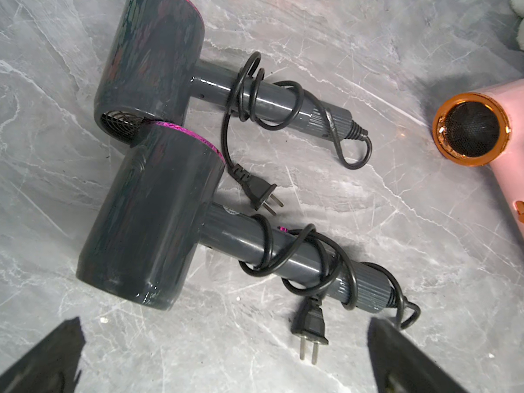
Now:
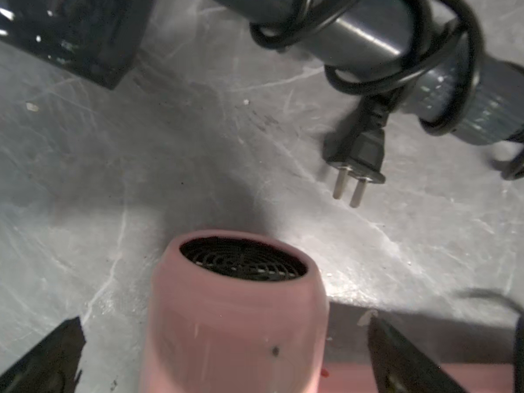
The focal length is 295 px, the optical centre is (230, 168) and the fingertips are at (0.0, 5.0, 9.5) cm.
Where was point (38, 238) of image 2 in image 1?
out of view
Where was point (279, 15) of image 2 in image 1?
[256, 260]
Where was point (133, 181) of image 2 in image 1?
[169, 365]
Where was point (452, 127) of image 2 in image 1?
[354, 305]
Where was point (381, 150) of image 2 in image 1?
[322, 321]
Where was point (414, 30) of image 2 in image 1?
[321, 261]
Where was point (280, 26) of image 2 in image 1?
[257, 265]
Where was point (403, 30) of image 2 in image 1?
[316, 261]
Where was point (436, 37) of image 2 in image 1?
[330, 264]
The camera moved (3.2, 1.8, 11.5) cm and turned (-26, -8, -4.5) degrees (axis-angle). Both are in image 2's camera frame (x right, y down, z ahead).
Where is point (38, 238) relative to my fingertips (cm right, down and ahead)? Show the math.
Match in image 1: out of view, so can't triangulate
Depth ~ 15.1 cm
Right of the camera ~ -9.8 cm
Down from the camera ~ 3.4 cm
From the fingertips = (right, down, depth) - fingertips = (-9.8, 3.4, 15.1) - (0.0, 5.0, 9.5) = (-9.8, -1.6, 5.6) cm
Would the fingertips close on that exact spot? no
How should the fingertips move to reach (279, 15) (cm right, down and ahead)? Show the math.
Match in image 1: (256, 260)
Lens distortion: small, but non-square pixels can throw off triangulation
Depth ~ 11.3 cm
Right of the camera ~ 1.9 cm
Down from the camera ~ -5.5 cm
From the fingertips = (right, down, depth) - fingertips = (1.9, -5.5, 11.3) - (0.0, 5.0, 9.5) = (1.9, -10.5, 1.8) cm
Would the fingertips close on that exact spot? no
